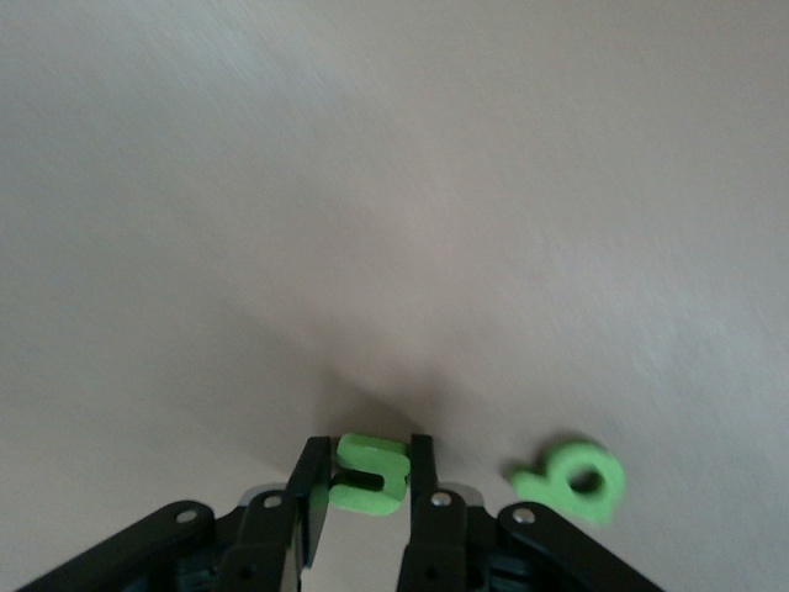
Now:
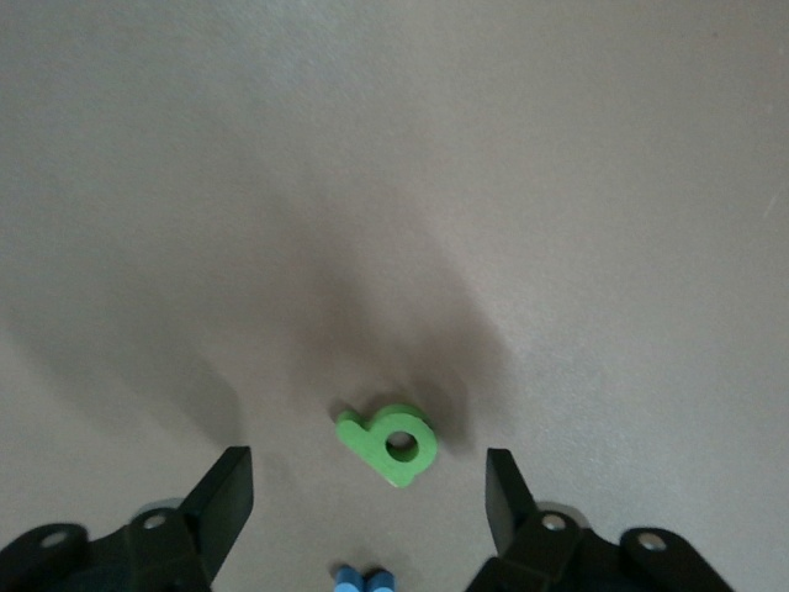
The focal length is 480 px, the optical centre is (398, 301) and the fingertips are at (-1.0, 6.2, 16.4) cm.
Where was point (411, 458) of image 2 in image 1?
[600, 492]
